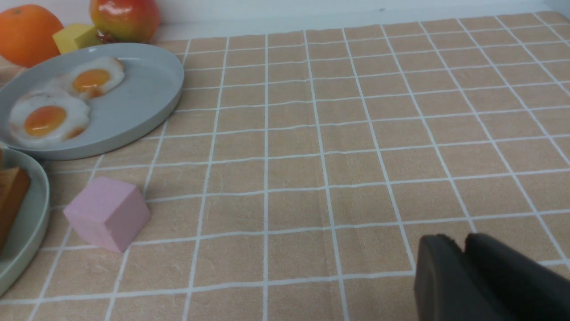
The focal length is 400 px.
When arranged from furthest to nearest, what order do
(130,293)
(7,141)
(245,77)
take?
(245,77) > (7,141) > (130,293)

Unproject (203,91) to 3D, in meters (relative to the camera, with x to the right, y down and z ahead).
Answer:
(-0.095, -0.080, 0.423)

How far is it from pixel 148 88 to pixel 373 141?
24.1cm

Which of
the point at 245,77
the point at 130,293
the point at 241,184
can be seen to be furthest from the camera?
the point at 245,77

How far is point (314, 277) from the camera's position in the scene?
0.26 m

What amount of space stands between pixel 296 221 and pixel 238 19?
35.6 centimetres

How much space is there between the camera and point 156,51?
45.1 centimetres

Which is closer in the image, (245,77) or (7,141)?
(7,141)

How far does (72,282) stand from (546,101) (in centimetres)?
41.6

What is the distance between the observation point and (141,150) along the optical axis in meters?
0.36

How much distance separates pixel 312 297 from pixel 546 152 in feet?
0.74

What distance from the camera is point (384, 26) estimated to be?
50.5cm

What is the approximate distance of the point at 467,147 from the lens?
1.104 ft

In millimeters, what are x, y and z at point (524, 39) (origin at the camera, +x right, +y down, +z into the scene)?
(262, -146, 461)

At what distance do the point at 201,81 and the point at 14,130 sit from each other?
0.18 metres

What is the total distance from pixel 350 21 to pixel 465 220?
332 mm

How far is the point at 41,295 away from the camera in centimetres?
25.9

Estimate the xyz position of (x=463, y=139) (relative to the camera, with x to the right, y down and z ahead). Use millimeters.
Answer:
(144, -24, 343)

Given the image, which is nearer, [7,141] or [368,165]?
[368,165]

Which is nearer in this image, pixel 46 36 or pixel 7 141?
pixel 7 141

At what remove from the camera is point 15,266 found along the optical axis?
0.839 feet

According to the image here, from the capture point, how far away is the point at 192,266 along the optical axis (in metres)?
0.27

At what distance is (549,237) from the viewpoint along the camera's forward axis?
10.57 inches
